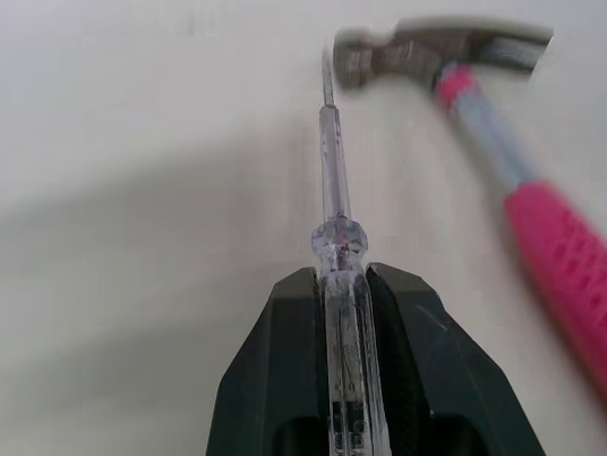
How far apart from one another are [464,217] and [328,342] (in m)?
0.065

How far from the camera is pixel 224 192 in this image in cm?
13.3

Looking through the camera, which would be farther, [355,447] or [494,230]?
[494,230]

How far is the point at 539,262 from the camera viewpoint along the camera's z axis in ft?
0.350

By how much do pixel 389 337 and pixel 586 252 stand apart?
6.1 centimetres

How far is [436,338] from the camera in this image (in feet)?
0.222

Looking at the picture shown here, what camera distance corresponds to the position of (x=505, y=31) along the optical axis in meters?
0.152

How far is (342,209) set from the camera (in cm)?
11.1

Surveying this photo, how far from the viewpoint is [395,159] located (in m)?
0.139

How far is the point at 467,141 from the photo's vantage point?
0.460ft

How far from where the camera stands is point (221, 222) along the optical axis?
12.6 cm

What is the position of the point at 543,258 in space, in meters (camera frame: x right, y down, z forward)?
(0.057, 0.007, 0.106)

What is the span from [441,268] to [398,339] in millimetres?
51

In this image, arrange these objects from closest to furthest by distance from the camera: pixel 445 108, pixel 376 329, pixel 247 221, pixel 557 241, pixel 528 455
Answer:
1. pixel 528 455
2. pixel 376 329
3. pixel 557 241
4. pixel 247 221
5. pixel 445 108

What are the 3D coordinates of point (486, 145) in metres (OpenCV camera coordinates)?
(0.054, -0.024, 0.131)

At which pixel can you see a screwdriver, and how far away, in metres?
[336, 259], 0.095 metres

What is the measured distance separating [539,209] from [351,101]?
7.1 centimetres

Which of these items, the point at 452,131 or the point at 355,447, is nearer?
the point at 355,447
